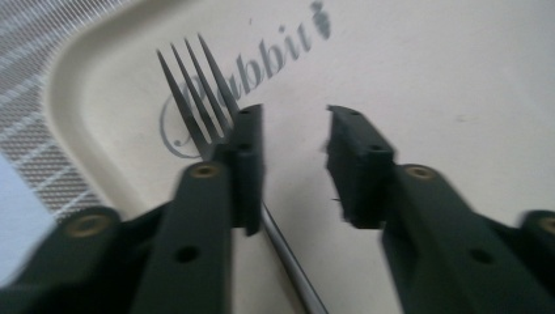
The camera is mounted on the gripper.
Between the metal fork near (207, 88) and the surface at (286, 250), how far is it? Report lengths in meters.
0.080

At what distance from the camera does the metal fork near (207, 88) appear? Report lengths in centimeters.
12.7

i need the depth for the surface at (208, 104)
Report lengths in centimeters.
12.6

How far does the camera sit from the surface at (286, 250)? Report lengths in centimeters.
12.4

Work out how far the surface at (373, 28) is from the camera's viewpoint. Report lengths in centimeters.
14.7

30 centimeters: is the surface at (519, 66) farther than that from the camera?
No

